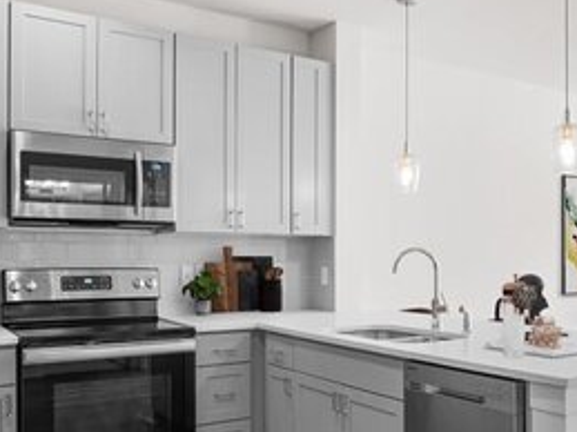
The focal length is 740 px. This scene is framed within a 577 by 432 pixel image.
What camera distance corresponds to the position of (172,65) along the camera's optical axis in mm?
4197

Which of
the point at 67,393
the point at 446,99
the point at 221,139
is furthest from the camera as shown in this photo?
the point at 446,99

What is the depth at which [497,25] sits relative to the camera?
14.7 ft

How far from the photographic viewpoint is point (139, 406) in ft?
12.1

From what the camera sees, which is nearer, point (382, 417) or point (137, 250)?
point (382, 417)

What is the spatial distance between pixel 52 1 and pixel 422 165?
2.46 meters

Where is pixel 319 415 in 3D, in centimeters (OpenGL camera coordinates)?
(15, -90, -337)

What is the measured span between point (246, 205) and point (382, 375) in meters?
1.71

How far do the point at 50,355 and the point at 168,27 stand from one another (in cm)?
200

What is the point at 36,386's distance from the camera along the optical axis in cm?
348

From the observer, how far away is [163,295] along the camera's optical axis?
442 cm

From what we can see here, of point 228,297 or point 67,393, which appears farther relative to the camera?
point 228,297

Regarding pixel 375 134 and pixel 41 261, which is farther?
pixel 375 134

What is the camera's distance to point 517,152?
5802 mm

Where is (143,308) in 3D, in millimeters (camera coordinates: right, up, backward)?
(-753, -510, -4309)

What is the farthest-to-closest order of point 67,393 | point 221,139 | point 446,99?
point 446,99 > point 221,139 > point 67,393

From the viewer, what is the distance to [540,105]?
595cm

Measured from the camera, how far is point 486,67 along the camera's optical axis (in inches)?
216

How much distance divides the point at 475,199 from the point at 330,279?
1580 mm

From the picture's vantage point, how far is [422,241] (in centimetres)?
525

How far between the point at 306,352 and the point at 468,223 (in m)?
2.43

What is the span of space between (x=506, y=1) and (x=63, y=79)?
2325 mm

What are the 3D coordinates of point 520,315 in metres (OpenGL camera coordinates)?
(0.84, -0.36, -2.61)
